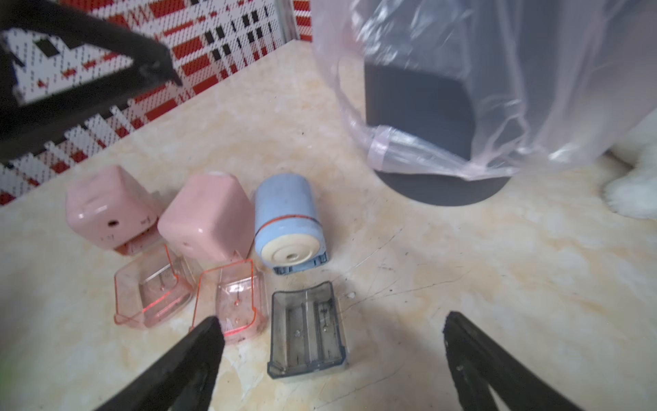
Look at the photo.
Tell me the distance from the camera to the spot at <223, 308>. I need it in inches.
around 9.1 inches
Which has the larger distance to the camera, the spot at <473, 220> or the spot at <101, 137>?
the spot at <101, 137>
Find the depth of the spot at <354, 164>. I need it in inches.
around 13.3 inches
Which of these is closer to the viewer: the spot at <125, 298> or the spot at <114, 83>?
the spot at <114, 83>
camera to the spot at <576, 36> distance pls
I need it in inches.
around 4.6 inches
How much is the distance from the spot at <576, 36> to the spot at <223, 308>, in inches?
around 12.4 inches
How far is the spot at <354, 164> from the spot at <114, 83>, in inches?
around 10.6 inches
